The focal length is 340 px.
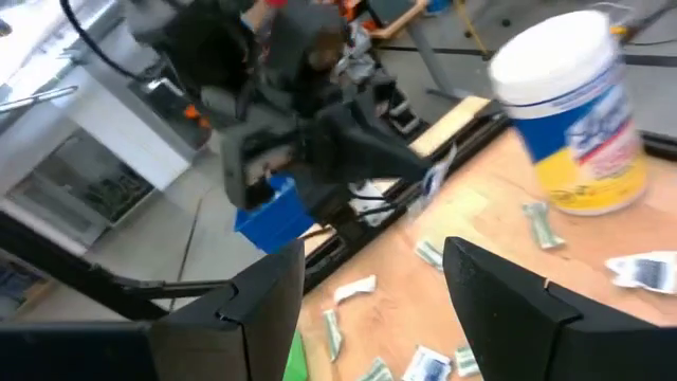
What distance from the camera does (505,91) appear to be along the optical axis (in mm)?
354

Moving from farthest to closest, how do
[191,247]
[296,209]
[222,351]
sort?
[191,247], [296,209], [222,351]

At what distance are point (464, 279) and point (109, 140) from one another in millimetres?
6479

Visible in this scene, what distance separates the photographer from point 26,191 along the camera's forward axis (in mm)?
5022

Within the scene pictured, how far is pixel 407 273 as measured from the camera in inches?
20.66

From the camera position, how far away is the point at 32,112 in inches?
190.81

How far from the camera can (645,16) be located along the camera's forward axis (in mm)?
1812

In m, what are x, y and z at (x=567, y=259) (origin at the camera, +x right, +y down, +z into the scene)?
(0.260, 0.077, 0.392)

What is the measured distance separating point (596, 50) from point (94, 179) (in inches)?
259.38

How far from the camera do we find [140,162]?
5.618m

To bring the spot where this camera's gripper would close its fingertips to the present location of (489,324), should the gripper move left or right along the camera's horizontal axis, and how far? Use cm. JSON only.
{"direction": "right", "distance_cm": 2.4}

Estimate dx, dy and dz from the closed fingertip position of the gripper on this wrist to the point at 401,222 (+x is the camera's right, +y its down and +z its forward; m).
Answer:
(0.099, 0.036, 0.508)

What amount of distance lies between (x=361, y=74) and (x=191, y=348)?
214.3 cm

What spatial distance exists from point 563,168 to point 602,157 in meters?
0.036

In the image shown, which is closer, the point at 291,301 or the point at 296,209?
the point at 291,301

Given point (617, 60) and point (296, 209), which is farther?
point (296, 209)

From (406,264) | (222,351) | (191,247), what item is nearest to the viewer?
(222,351)

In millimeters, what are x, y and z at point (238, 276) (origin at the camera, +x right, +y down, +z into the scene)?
(-23, 19, 77)

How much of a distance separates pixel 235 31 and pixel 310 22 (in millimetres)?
66

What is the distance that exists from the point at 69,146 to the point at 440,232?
6.369 m

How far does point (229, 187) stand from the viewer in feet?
0.698

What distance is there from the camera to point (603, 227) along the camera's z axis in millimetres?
391

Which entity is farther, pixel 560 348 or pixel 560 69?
pixel 560 69

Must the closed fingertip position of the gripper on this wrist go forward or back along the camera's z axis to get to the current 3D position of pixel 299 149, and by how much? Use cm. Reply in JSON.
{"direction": "forward", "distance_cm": 13.3}

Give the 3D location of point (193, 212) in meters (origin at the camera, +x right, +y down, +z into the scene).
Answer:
(-1.935, 0.258, 4.512)

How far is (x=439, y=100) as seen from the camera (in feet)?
8.285

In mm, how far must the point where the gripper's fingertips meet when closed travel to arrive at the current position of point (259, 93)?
193
